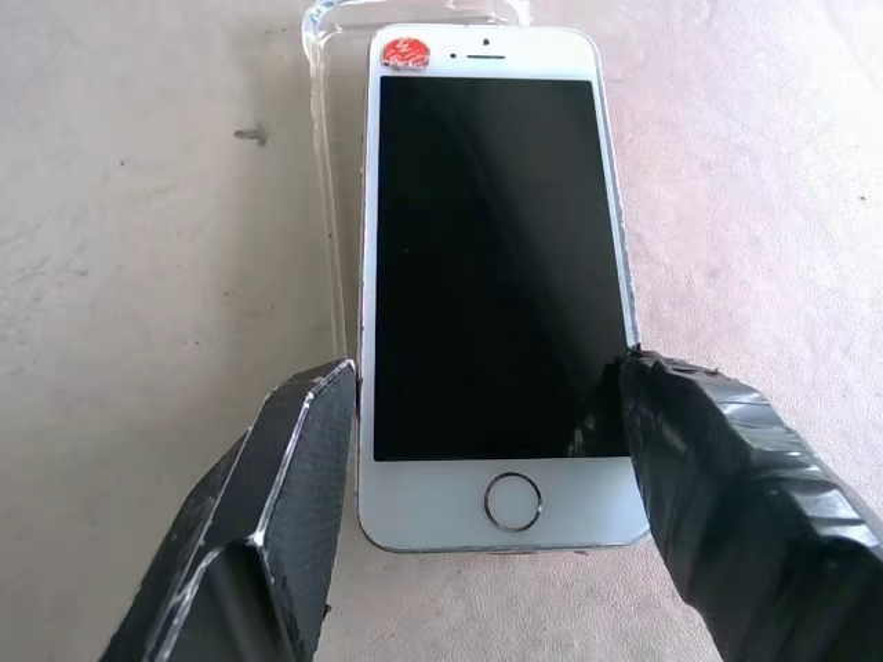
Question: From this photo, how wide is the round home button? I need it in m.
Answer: Around 0.010 metres.

